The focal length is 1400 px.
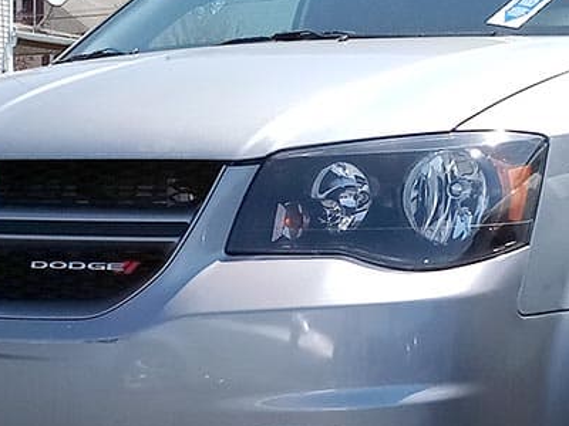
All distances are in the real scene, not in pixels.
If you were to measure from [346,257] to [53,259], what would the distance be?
21.2 inches

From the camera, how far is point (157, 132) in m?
2.54

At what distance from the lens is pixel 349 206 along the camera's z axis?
2422 millimetres

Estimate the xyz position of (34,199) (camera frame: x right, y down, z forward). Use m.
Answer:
(-0.46, -0.02, 2.58)

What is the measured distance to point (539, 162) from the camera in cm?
249

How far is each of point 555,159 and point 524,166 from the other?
0.08m

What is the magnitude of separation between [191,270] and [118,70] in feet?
2.94

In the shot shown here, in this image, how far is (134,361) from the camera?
2.34 m

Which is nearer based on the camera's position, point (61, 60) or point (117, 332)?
point (117, 332)

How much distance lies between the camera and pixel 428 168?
2432mm

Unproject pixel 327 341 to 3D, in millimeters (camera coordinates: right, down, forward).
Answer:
(71, 211, 2277)

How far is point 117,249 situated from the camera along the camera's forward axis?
2.45 metres

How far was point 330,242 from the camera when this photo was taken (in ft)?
7.83

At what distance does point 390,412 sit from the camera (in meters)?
2.27

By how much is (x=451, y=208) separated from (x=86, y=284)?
654 millimetres

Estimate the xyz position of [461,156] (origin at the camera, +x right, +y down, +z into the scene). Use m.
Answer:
(0.31, -0.10, 2.44)

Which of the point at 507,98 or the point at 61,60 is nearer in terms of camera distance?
the point at 507,98

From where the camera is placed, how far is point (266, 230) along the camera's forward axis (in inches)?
94.6

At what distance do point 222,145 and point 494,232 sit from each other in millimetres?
500

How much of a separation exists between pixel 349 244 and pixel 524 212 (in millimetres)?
317
